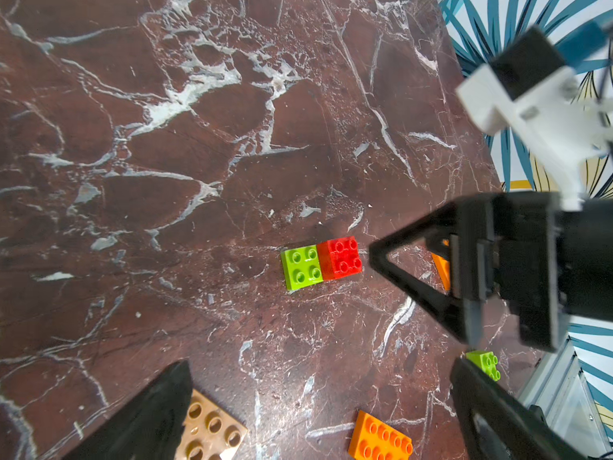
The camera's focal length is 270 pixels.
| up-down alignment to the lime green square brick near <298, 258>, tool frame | down: 5 centimetres |
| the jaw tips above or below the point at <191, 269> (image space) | below |
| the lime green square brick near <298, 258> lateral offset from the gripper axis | left: 2 centimetres |
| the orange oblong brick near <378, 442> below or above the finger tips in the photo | below |
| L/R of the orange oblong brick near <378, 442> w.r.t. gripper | right |
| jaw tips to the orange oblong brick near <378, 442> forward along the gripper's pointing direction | 7 centimetres |
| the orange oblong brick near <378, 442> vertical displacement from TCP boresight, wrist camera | down: 18 centimetres |
